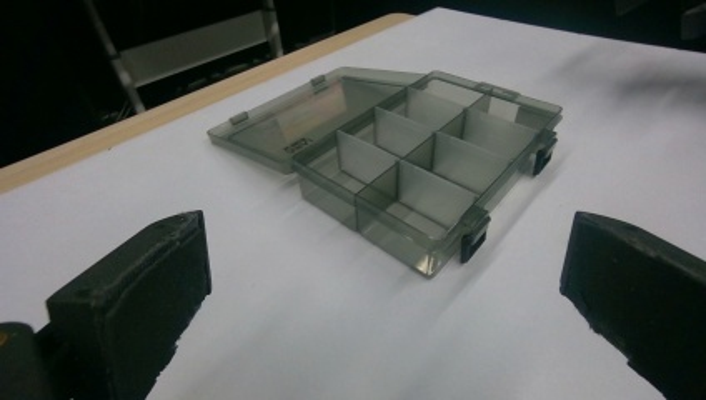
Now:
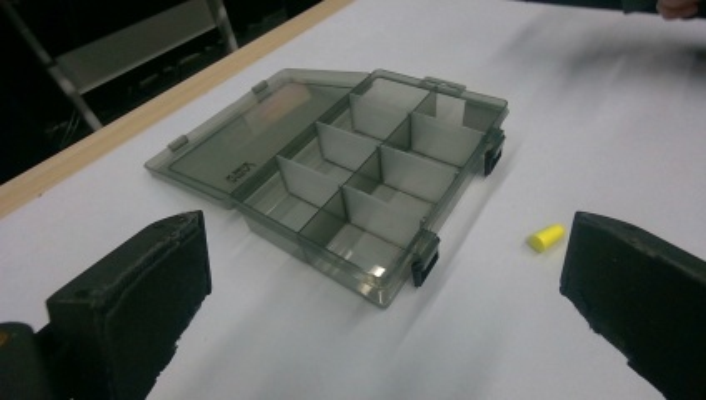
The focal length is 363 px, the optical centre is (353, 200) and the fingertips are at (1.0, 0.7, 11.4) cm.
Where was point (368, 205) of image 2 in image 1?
[422, 180]
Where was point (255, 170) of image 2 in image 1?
[313, 143]
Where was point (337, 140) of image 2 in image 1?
[393, 125]
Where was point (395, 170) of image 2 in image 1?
[448, 157]
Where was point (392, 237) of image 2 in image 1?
[440, 217]
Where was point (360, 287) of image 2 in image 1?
[409, 254]
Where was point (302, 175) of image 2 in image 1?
[359, 150]
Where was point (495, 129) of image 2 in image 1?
[548, 130]
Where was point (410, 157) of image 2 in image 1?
[464, 144]
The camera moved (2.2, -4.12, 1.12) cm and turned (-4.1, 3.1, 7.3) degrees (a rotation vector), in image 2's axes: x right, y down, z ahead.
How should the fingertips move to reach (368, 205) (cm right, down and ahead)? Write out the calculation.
In image 1: (422, 180)
Lens distortion: small
Corrected for the turn = (422, 180) rotated by (4.1, -3.1, -7.3) degrees = (398, 147)
Parallax in y = 147 - 205 = -58 px
Pixels from centre = 147 - 200 = -53 px
Depth = (focal length · move down - pixels from centre · move ahead) / parallax = (363 · (-4.12) - (-53) · 1.12) / (-58) = (-1495.56 - (-59.36)) / (-58) = -1436.2 / (-58) = 24.8 cm
Right of the camera = (x - centre x) · depth / focal length = (368 - 353) · 24.8 / 363 = 1.0 cm
Down from the camera = (y - centre y) · depth / focal length = (205 - 200) · 24.8 / 363 = 0.3 cm
From the fingertips = (right, down, depth) - fingertips = (1.0, 0.3, 24.8) - (1.0, 0.7, 11.4) = (0.0, -0.4, 13.4) cm
If I closed now, would that point be between the fingertips? no
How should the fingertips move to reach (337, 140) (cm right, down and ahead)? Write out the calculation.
In image 1: (393, 125)
Lens distortion: small
Corrected for the turn = (393, 125) rotated by (4.1, -3.1, -7.3) degrees = (362, 95)
Parallax in y = 95 - 140 = -45 px
Pixels from centre = 95 - 200 = -105 px
Depth = (focal length · move down - pixels from centre · move ahead) / parallax = (363 · (-4.12) - (-105) · 1.12) / (-45) = (-1495.56 - (-117.6)) / (-45) = -1377.96 / (-45) = 30.6 cm
Right of the camera = (x - centre x) · depth / focal length = (337 - 353) · 30.6 / 363 = -1.3 cm
Down from the camera = (y - centre y) · depth / focal length = (140 - 200) · 30.6 / 363 = -5.1 cm
From the fingertips = (right, down, depth) - fingertips = (-1.3, -5.1, 30.6) - (1.0, 0.7, 11.4) = (-2.3, -5.8, 19.2) cm
If I closed now, would that point be between the fingertips? no
